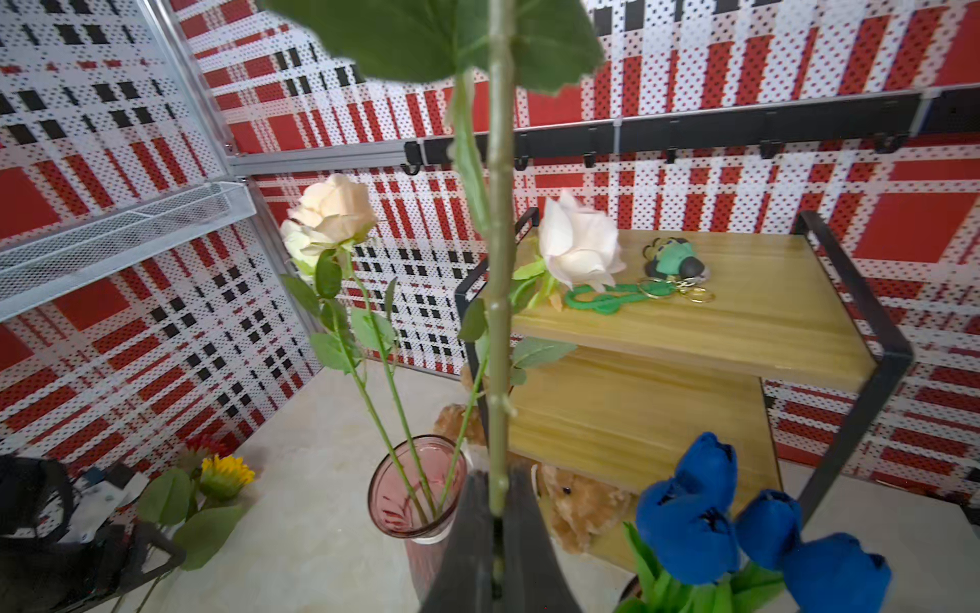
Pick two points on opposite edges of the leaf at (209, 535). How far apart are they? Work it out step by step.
Physical size ≈ 6.1 cm
Endpoints: (191, 517), (220, 546)
Apparent size = √((220 - 191)² + (546 - 517)²) = 41 px
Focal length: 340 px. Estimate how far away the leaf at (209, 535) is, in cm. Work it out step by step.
Distance = focal length × physical size / apparent size = 340 × 6.1 / 41 = 50.6 cm
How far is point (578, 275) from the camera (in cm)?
26.7
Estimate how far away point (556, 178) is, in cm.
46.8
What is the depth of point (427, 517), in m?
0.382
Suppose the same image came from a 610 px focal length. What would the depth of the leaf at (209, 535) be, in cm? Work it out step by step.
Distance = focal length × physical size / apparent size = 610 × 6.1 / 41 = 90.8 cm
